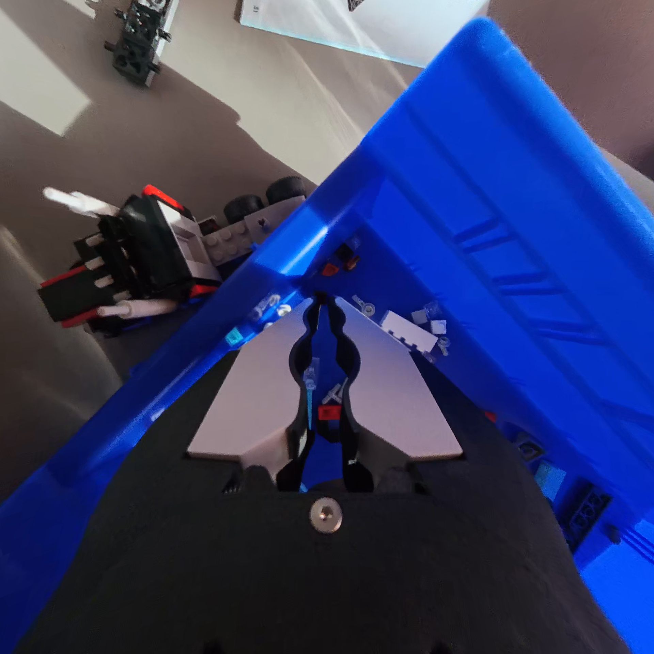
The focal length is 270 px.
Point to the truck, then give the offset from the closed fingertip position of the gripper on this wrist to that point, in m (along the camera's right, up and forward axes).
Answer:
[141,262], offset (-0.073, 0.011, -0.043)

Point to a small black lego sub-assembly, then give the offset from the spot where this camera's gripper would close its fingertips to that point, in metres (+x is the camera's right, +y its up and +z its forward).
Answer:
(138, 46), offset (-0.095, 0.128, -0.014)

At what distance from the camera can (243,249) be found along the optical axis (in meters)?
0.141

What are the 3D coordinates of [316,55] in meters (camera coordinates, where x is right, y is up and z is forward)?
(-0.006, 0.147, 0.148)

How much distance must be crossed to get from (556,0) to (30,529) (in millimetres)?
349

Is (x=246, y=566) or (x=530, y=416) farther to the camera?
(x=530, y=416)

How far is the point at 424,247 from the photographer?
0.130 metres

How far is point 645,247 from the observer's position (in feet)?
0.201

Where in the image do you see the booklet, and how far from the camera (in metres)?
(354,28), 0.146 metres

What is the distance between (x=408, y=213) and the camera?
11.9 cm

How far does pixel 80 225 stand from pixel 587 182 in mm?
222

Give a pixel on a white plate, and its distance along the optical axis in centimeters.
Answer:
(408, 330), 15.6 centimeters

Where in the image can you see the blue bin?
(460, 141)

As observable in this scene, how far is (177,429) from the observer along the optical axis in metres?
0.069

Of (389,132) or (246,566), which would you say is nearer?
(246,566)

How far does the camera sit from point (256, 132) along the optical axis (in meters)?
0.153

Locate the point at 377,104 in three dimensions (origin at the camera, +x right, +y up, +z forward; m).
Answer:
(0.028, 0.123, 0.151)

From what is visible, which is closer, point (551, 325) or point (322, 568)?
point (322, 568)

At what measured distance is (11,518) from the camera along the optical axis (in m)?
0.105

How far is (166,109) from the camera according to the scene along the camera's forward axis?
151 millimetres

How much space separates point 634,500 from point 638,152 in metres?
0.202

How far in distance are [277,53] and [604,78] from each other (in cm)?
17.9
